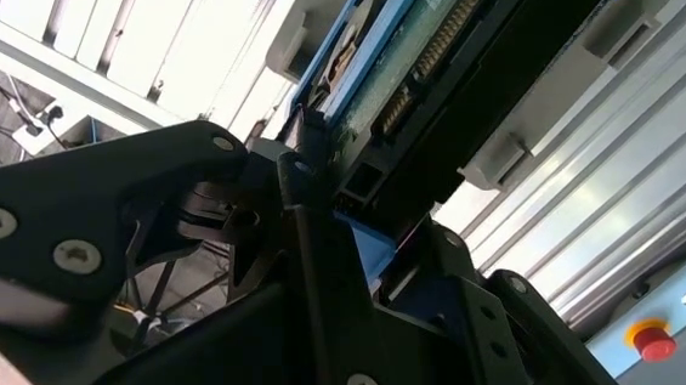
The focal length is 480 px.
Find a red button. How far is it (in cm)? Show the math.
Pixel: (653, 343)
Edge pixels: (641, 332), (667, 358)
Span in pixels = sqrt((667 - 641)^2 + (358 - 332)^2) = 37 px
Physical span ≈ 3.1 cm
Depth = focal length * physical span / span in pixels = 480 * 3.1 / 37 = 40.2 cm
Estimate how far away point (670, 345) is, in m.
0.405
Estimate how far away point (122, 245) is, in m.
0.074
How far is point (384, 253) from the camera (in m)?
0.118
